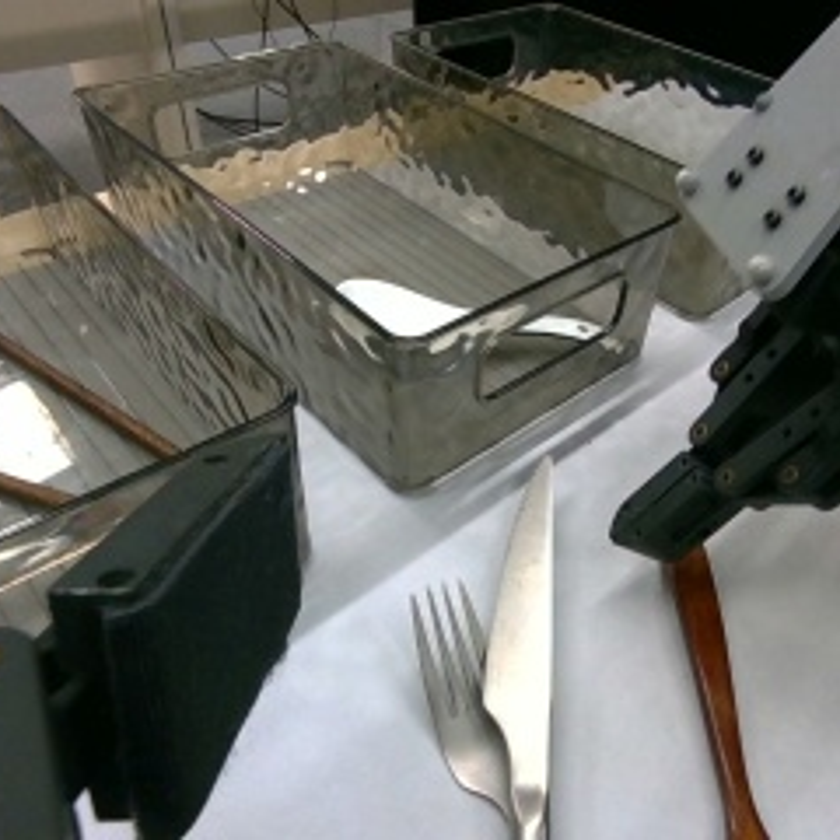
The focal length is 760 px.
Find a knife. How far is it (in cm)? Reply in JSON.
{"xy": [519, 652], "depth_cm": 23.6}
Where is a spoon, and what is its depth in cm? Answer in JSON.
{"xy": [400, 306], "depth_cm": 35.4}
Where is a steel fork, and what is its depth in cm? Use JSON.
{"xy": [474, 743], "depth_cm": 22.6}
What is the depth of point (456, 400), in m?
0.28
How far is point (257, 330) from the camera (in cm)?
32.4
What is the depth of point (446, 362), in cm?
26.1
